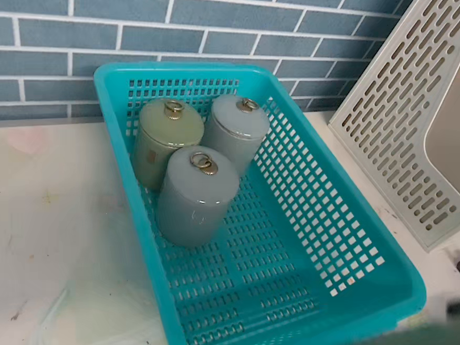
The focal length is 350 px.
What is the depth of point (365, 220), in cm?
38.7
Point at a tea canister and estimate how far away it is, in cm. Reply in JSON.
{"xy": [201, 177], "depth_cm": 37.4}
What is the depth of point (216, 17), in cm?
50.1
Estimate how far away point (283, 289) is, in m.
0.424
